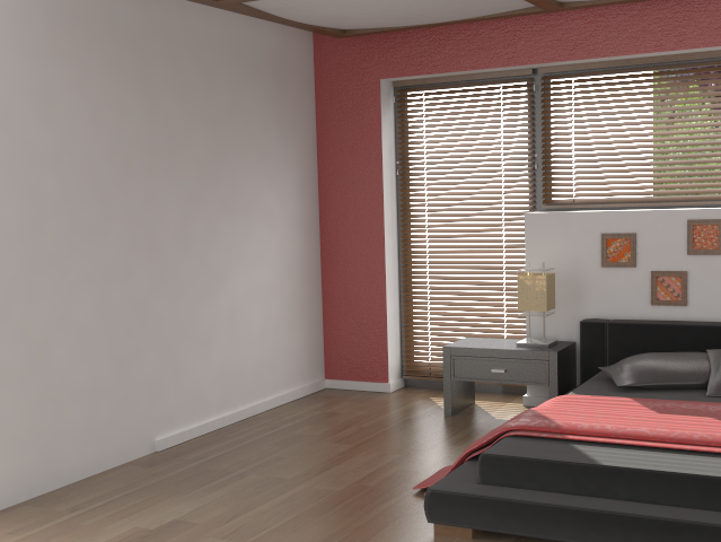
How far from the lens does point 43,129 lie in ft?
15.2

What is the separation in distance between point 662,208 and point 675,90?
2.27 feet

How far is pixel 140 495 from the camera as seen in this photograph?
457cm

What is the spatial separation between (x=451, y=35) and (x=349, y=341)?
2.15 meters

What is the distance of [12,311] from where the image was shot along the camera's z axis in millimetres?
4455

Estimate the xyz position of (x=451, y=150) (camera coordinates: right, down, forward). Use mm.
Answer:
(603, -794, 6680)

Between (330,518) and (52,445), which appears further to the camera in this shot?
(52,445)

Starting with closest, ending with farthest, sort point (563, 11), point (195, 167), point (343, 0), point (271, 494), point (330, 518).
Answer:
1. point (330, 518)
2. point (271, 494)
3. point (343, 0)
4. point (195, 167)
5. point (563, 11)

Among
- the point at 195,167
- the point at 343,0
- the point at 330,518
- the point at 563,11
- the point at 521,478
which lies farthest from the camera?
the point at 563,11

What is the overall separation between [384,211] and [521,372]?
155 centimetres

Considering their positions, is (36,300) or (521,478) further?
(36,300)

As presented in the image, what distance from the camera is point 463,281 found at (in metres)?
6.72

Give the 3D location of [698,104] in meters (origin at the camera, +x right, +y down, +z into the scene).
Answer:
(1.99, -0.98, 6.01)

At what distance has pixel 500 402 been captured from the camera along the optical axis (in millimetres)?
6396

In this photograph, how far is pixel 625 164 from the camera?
6.18m

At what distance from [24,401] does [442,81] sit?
138 inches

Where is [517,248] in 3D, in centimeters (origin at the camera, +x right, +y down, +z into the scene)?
(102, -14, 659)

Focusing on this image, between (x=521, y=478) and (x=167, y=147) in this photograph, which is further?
(x=167, y=147)

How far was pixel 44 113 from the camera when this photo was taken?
463 centimetres

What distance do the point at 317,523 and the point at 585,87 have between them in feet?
11.2

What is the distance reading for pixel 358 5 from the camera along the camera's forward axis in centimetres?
529

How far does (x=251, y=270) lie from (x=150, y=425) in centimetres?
129

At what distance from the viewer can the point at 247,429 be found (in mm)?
5827
